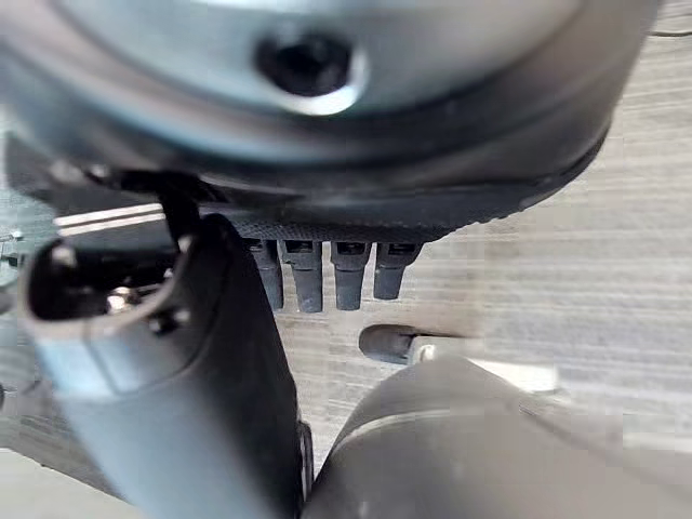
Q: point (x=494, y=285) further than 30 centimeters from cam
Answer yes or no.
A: yes
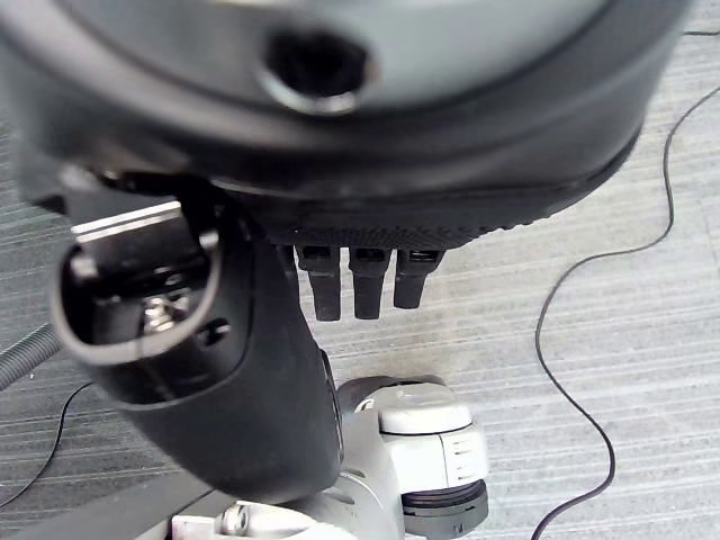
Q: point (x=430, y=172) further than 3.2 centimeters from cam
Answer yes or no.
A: yes
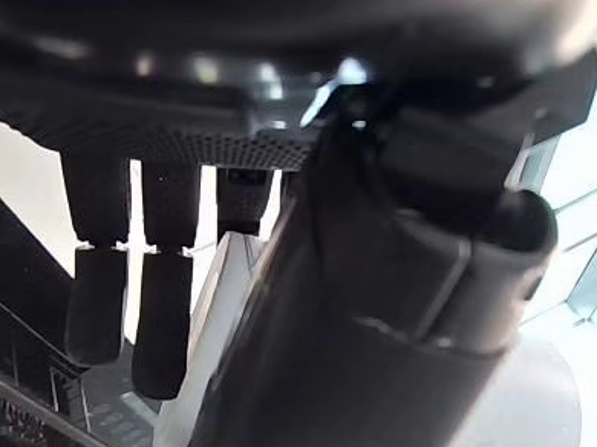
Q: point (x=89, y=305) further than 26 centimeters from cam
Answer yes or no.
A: no
